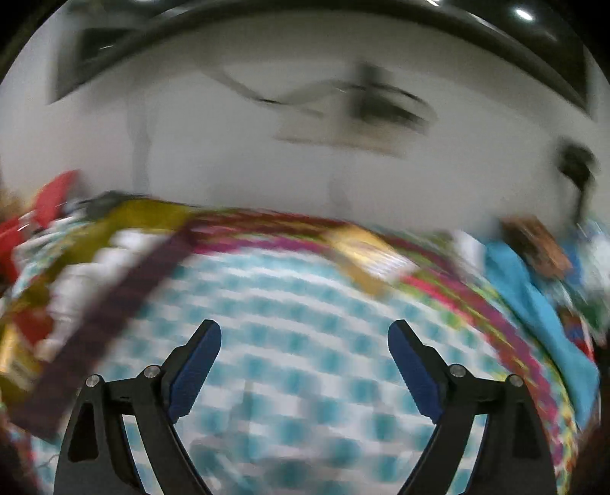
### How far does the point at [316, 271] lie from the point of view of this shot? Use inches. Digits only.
10.3

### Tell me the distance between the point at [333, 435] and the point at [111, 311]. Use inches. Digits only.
8.4

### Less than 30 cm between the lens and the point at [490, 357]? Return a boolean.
true

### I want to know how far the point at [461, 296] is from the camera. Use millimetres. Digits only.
235

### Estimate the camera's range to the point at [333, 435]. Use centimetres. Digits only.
12.9

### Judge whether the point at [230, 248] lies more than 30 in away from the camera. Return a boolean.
false

